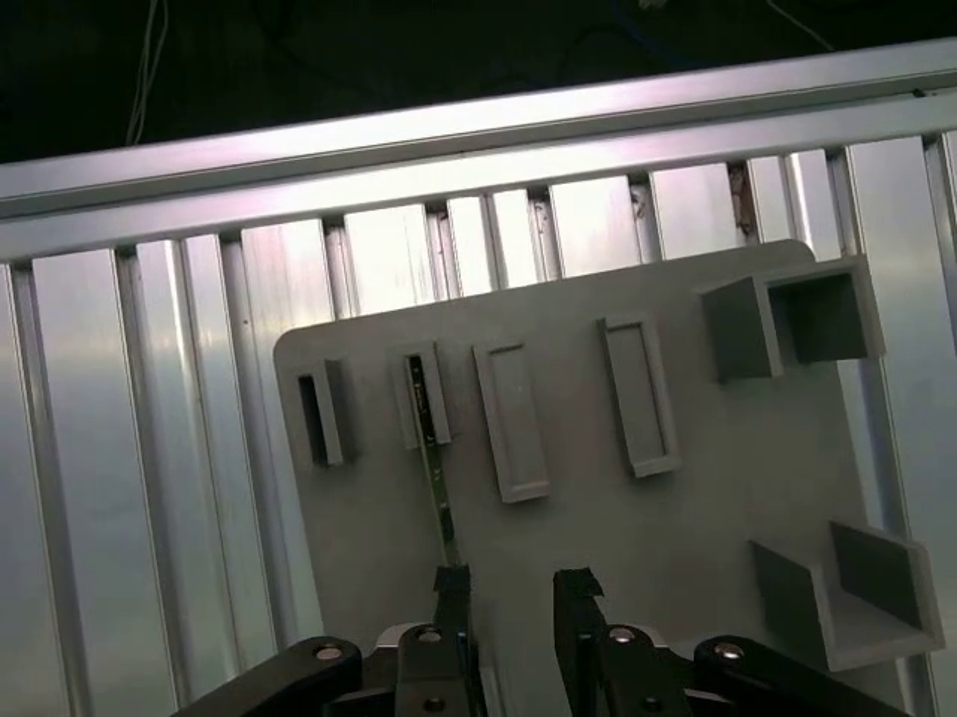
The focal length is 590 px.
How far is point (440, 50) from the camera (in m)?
1.047
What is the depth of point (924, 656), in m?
0.228
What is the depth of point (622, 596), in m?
0.218
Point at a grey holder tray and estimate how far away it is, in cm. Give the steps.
Location: (600, 448)
Edges: (310, 543), (849, 444)
Size in pixels = √((849 - 310)² + (543 - 444)²) = 548 px
True size ≈ 20.6 cm
Distance from the camera = focal length × true size / size in pixels = 590 × 20.6 / 548 = 22.2 cm
